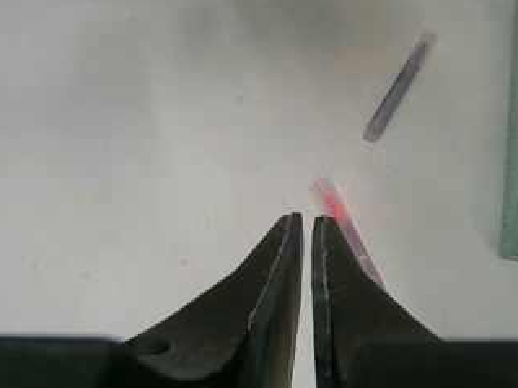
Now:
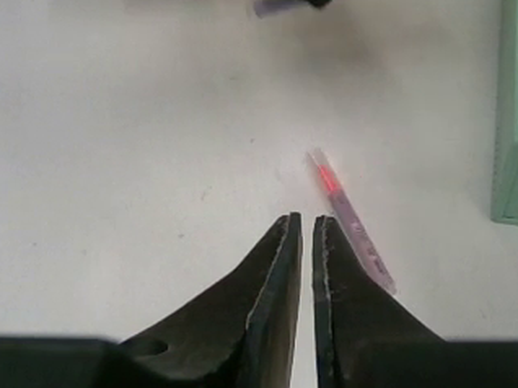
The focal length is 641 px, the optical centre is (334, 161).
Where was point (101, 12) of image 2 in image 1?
[107, 25]
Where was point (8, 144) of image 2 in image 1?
[9, 159]
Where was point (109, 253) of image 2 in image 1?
[111, 278]
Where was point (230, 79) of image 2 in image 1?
[237, 99]
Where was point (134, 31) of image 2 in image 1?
[140, 47]
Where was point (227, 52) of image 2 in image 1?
[234, 72]
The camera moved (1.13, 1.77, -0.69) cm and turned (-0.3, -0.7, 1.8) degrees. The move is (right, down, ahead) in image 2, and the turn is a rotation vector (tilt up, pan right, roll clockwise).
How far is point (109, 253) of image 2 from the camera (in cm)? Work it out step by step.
Match in image 1: (111, 278)
Lens distortion: small
With the camera's turn undone = (111, 278) rotated by (0.3, 0.7, -1.8) degrees = (124, 281)
Shift in y = 281 − 253 = 28 px
Pixels from centre = 281 − 161 = 120 px
Depth = (focal length × move down − pixels from centre × move ahead) / shift = (641 × 1.77 − 120 × (-0.69)) / 28 = (1134.57 − (-82.8)) / 28 = 1217.37 / 28 = 43.5 cm
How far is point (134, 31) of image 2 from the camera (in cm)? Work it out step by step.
Match in image 1: (140, 47)
Lens distortion: small
With the camera's turn undone = (140, 47) rotated by (0.3, 0.7, -1.8) degrees = (145, 50)
Shift in y = 50 − 31 = 19 px
Pixels from centre = 50 − 161 = -111 px
Depth = (focal length × move down − pixels from centre × move ahead) / shift = (641 × 1.77 − (-111) × (-0.69)) / 19 = (1134.57 − 76.59) / 19 = 1057.98 / 19 = 55.7 cm
